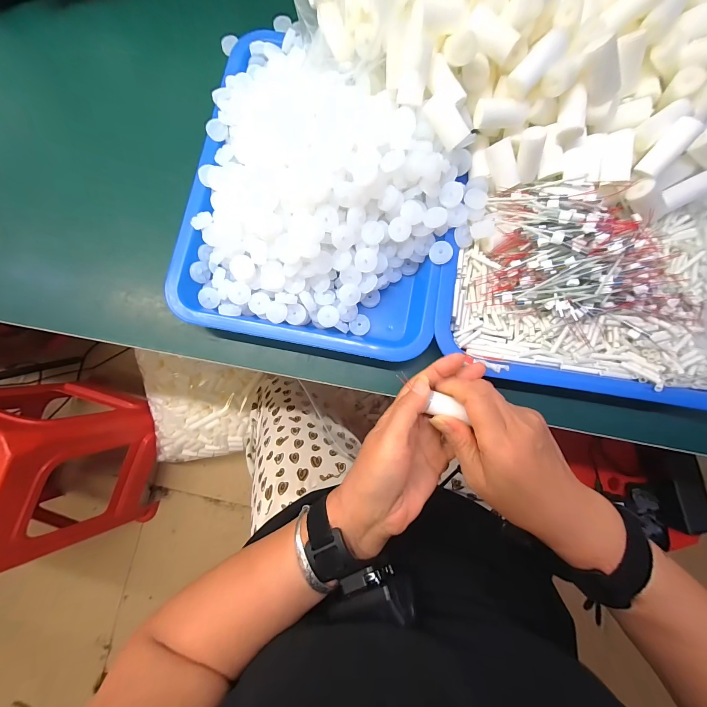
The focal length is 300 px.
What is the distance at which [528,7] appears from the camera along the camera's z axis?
0.223 meters

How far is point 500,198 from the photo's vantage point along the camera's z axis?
289mm

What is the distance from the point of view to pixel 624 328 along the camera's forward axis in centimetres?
27.8

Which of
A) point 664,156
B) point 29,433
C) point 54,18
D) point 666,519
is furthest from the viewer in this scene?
point 29,433

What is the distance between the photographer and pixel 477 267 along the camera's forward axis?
29.6cm

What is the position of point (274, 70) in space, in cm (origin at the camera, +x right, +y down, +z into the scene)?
(-7.9, -28.2, 30.1)

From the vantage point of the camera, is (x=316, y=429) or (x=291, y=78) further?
(x=316, y=429)

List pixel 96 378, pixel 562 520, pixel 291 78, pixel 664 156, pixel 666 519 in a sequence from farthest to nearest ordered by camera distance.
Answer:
pixel 96 378 > pixel 666 519 > pixel 291 78 > pixel 664 156 > pixel 562 520

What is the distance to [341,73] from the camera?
0.909ft

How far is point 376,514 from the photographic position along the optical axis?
23.0cm

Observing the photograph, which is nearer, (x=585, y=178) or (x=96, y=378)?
(x=585, y=178)

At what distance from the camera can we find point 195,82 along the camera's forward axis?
433 millimetres

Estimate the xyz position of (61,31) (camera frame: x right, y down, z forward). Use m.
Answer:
(-0.361, -0.399, 0.374)

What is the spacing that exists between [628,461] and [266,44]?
0.821 meters

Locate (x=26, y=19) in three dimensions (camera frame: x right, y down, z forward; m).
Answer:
(-0.407, -0.416, 0.376)

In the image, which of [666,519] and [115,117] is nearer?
[115,117]

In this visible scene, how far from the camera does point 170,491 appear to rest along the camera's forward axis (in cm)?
103.3

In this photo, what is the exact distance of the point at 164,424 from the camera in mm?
855

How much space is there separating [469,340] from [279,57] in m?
0.347

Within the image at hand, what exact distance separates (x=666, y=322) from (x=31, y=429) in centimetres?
102.9

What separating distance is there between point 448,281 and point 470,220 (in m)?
0.066

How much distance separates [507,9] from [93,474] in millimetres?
1582

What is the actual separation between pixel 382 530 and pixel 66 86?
0.607m
